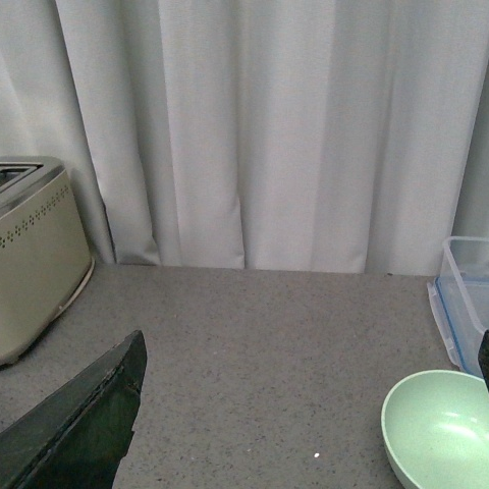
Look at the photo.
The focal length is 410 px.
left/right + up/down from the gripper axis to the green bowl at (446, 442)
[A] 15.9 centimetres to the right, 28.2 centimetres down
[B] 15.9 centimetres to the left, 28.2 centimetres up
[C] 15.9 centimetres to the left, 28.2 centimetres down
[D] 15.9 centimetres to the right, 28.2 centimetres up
A
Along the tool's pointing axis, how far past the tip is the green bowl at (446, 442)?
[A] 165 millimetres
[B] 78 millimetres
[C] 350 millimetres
A
